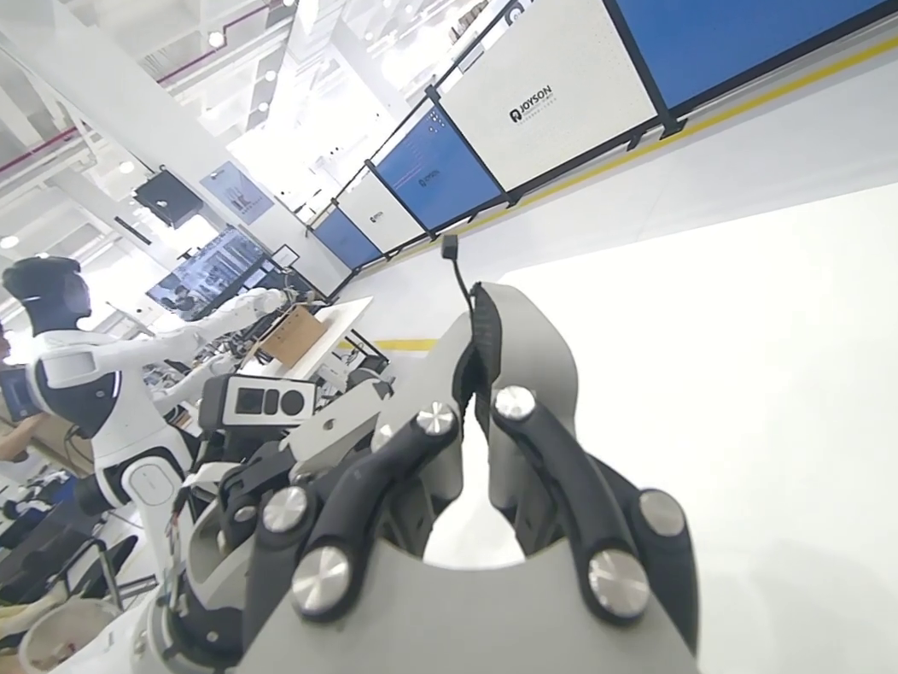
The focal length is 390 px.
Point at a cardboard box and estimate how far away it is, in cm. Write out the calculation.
Position in the image: (290, 339)
Endpoints: (273, 357), (313, 314)
Span in the image = sqrt((313 - 273)^2 + (357 - 314)^2) = 59 px
Real span ≈ 23.7 cm
Distance from the camera = focal length * real span / span in the image = 390 * 23.7 / 59 = 156.7 cm
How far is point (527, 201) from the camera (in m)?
2.974
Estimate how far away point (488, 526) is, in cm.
35.3
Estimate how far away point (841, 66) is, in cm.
158.8
